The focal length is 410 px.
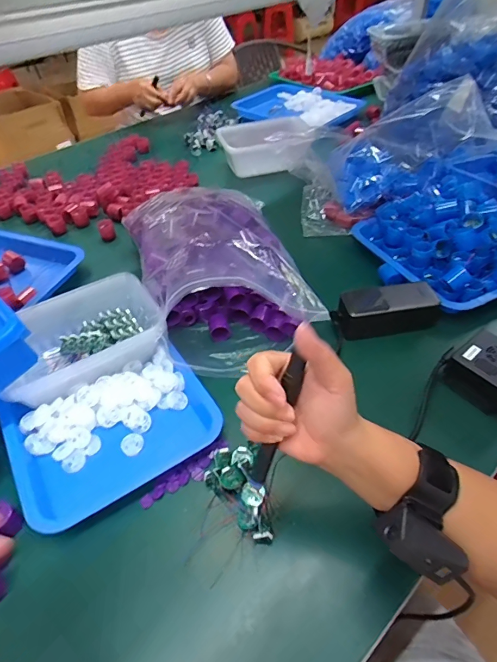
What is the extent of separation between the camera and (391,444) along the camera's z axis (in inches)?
13.36

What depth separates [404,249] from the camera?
68.7 centimetres

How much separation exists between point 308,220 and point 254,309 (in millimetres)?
309

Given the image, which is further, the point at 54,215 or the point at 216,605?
the point at 54,215

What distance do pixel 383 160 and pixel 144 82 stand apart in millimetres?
792

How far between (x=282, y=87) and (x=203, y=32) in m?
0.30

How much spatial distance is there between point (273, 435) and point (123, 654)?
367mm

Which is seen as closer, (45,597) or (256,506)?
(256,506)

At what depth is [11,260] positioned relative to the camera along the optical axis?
73.6 centimetres

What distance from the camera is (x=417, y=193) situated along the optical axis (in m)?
0.77

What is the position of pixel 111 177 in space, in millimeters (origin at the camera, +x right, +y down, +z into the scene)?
(-319, -358, 959)

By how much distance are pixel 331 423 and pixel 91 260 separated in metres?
0.67

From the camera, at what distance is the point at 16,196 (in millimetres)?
914

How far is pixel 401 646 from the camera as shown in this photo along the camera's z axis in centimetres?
47.5

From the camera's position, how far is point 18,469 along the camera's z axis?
44.9 cm

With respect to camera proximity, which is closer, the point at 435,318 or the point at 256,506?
the point at 256,506

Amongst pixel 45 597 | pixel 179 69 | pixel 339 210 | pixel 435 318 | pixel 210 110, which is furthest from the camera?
pixel 179 69

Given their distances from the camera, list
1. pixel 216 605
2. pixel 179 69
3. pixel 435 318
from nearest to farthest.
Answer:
pixel 216 605 → pixel 435 318 → pixel 179 69

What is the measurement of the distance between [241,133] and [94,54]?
644mm

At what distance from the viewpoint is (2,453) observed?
0.47m

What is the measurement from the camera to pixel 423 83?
0.88 meters

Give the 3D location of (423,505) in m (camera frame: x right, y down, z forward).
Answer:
(0.139, 0.139, 0.334)

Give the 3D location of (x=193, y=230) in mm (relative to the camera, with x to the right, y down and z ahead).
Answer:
(-81, -146, 604)
